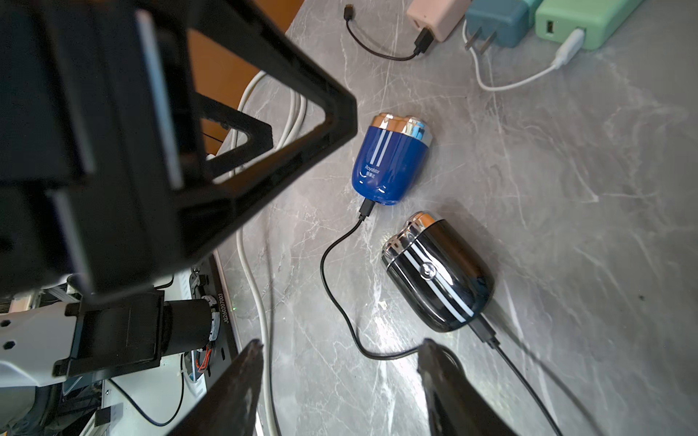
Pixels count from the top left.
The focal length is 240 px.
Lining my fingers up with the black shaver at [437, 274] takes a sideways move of 0.060m to the right.
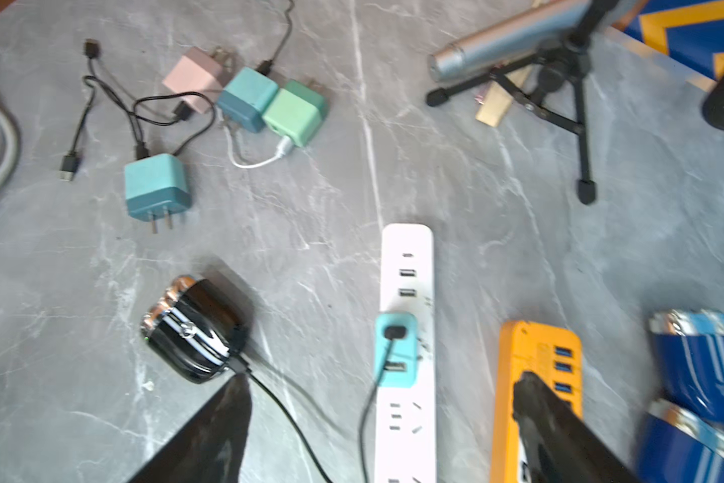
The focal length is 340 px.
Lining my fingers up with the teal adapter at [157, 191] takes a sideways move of 0.191m to the left.
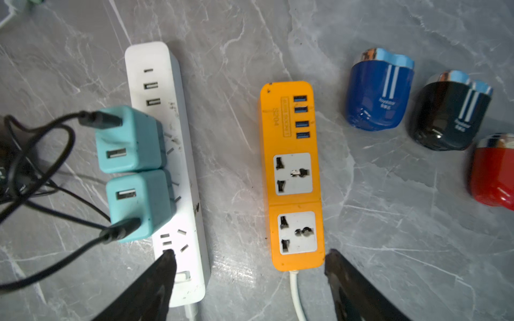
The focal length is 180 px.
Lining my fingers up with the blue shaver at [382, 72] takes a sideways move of 0.119m to the right.
